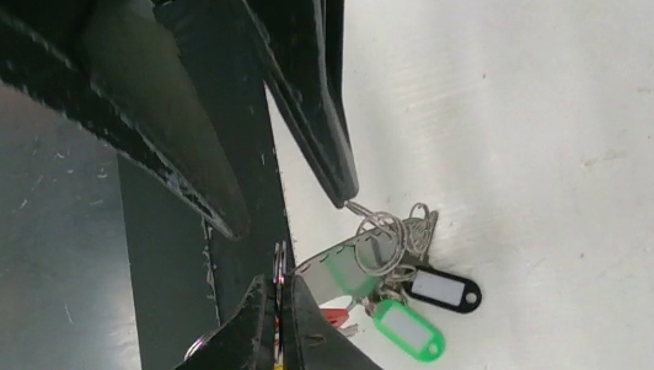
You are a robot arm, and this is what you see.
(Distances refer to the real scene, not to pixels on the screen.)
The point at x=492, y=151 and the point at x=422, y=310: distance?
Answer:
10.8 cm
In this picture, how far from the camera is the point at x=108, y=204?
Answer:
40.0 cm
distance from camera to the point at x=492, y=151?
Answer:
34.1 cm
